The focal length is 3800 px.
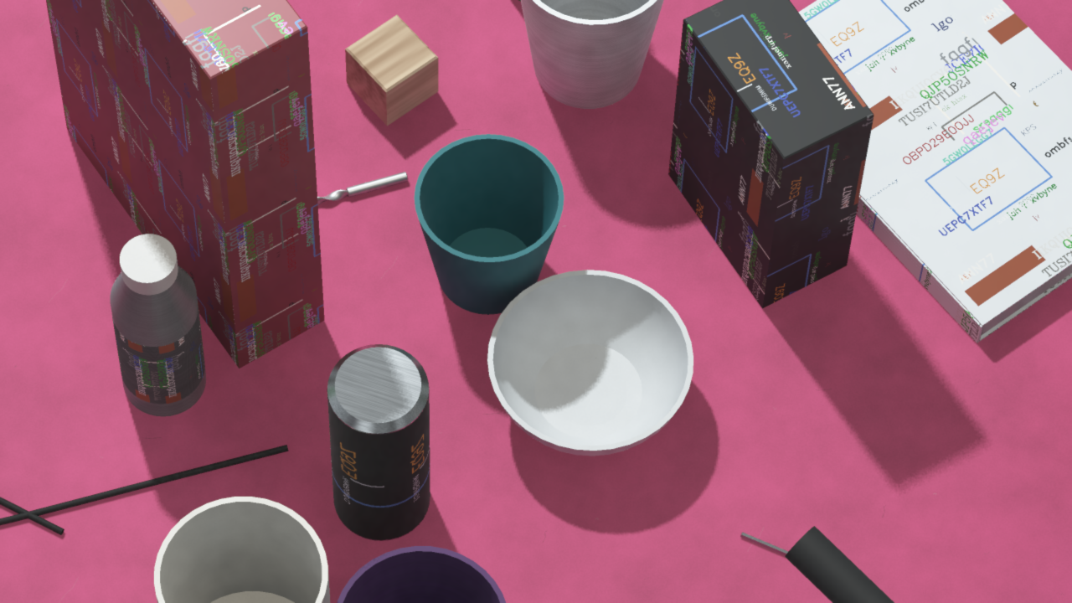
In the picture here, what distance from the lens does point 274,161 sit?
1971 mm

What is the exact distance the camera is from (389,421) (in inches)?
77.29

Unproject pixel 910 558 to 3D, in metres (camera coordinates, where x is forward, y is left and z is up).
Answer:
(2.079, -0.205, -0.141)

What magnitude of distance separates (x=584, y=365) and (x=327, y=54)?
257mm

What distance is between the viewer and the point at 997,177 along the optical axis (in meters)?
2.179

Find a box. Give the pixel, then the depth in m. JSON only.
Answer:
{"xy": [768, 144], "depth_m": 2.026}

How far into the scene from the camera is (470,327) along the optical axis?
2145 millimetres

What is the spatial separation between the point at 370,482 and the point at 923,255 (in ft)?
1.177

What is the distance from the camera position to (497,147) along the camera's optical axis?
211.9 centimetres

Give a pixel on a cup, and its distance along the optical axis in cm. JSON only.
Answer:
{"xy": [488, 218], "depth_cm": 216.7}

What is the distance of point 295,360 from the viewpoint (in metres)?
2.133

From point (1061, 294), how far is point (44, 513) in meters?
0.587

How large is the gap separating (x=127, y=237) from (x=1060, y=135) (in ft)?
1.773

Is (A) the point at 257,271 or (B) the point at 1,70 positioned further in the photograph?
(B) the point at 1,70

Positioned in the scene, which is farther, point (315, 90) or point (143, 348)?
point (315, 90)

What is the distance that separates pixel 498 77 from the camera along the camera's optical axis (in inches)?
87.77

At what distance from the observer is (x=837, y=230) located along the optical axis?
2.124m

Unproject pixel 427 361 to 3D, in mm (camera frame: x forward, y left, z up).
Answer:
(2134, 61, -34)

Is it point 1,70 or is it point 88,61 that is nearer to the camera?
point 88,61
